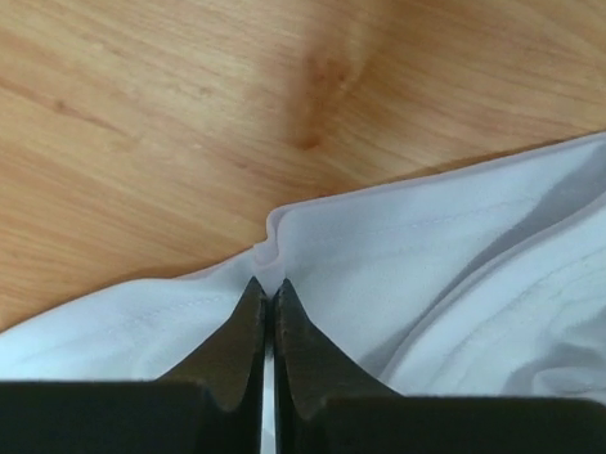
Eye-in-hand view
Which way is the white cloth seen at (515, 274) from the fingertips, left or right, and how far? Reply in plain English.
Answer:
For the fingers to line up with the white cloth seen at (515, 274), the hand should shift 6.7 centimeters right.
